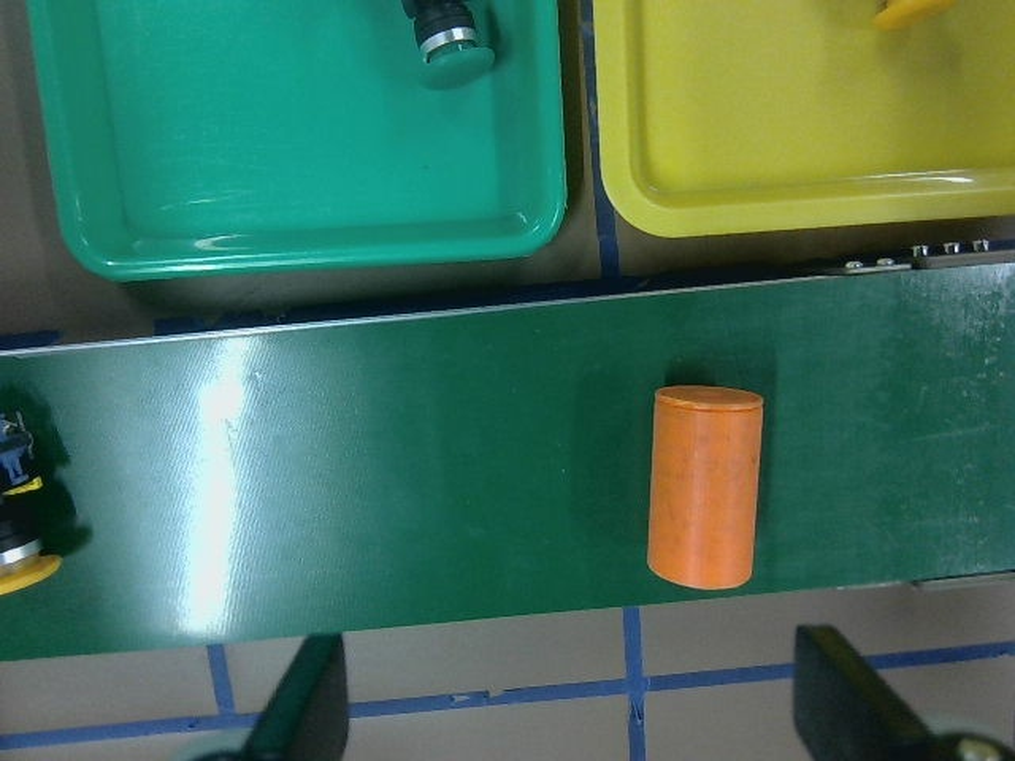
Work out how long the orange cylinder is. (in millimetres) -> 87
